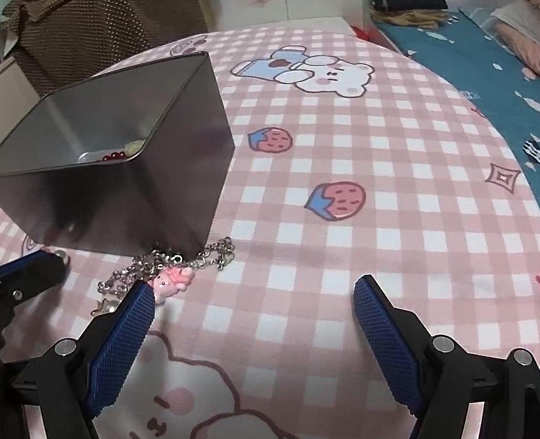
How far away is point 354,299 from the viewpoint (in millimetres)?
121

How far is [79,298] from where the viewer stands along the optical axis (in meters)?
0.144

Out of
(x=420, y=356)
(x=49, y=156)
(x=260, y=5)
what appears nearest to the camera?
(x=420, y=356)

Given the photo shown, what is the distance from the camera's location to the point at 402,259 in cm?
13.4

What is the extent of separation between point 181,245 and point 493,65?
1202 millimetres

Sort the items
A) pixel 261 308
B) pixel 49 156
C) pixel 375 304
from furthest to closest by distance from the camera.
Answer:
pixel 49 156 > pixel 261 308 > pixel 375 304

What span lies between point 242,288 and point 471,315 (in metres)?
0.107

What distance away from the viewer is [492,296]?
0.112m

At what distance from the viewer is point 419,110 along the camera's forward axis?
0.200 metres

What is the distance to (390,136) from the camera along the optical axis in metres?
0.186

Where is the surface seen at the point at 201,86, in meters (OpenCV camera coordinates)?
(-0.034, -0.067, 0.141)

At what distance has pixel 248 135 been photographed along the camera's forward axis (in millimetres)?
207

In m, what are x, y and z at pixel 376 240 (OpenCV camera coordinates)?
(0.052, 0.010, 0.142)

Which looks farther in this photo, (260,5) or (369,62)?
(260,5)

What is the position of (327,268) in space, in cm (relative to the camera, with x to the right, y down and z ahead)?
(2.7, 2.3, 13.7)

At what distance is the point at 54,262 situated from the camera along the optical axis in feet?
0.468

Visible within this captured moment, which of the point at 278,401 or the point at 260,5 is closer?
the point at 278,401

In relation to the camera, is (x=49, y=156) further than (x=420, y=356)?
Yes

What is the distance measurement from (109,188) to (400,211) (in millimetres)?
138

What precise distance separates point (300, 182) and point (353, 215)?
0.123 ft

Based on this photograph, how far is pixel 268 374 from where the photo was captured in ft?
0.367

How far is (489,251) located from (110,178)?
176mm

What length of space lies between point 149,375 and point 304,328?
0.235ft
